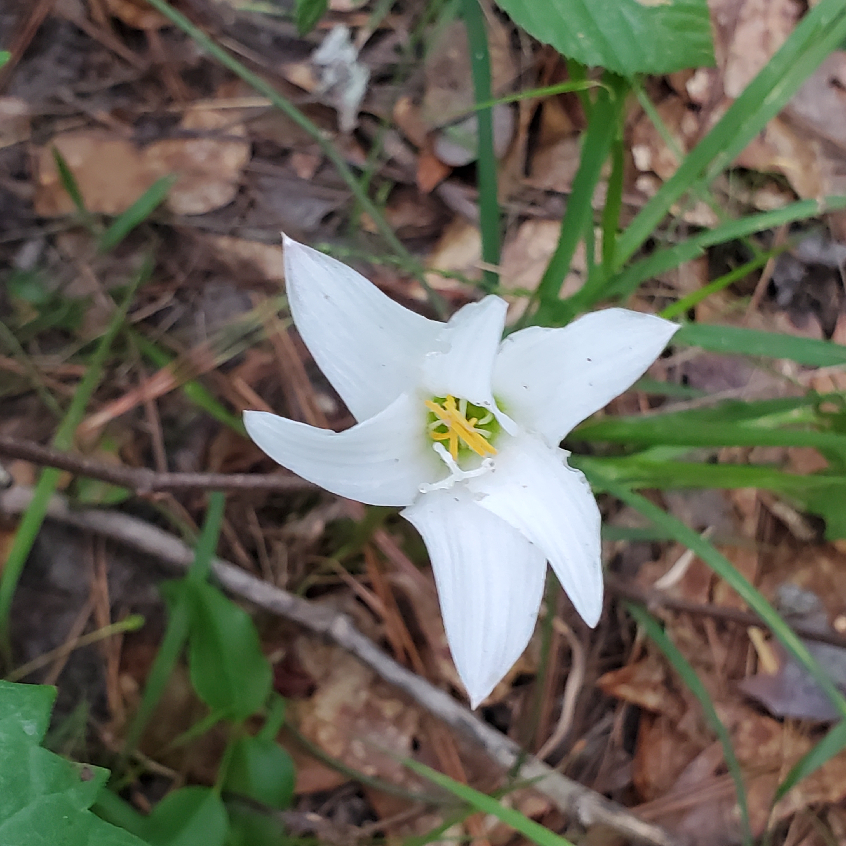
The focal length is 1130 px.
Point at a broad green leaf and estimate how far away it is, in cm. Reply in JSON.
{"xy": [224, 653], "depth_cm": 26.0}
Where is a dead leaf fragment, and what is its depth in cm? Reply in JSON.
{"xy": [143, 166], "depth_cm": 32.2}
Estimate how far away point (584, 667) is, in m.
0.307
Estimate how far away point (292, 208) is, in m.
0.325
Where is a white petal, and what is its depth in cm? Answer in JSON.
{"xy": [480, 585], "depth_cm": 20.5}
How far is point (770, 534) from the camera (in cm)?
32.3
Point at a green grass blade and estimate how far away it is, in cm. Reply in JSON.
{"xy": [582, 194], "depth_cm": 23.1}
